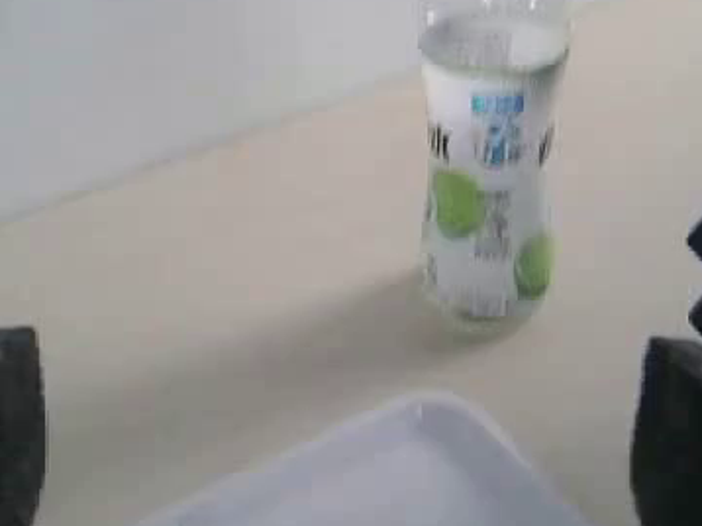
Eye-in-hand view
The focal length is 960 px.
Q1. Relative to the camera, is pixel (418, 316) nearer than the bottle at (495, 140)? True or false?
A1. false

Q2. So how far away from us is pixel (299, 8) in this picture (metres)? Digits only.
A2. 0.603

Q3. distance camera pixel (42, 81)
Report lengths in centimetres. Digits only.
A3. 54.5

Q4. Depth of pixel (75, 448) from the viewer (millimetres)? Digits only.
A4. 451

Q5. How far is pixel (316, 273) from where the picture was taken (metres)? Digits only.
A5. 0.509

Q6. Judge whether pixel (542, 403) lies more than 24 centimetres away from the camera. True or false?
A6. true

